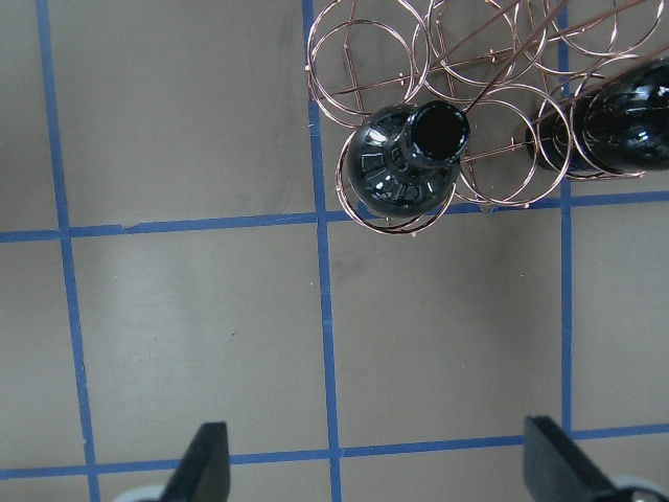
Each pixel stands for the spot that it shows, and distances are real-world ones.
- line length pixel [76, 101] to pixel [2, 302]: 0.207m
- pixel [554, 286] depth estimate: 0.475m
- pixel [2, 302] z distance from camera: 0.465m
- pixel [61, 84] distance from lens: 0.444m
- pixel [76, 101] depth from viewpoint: 0.447m
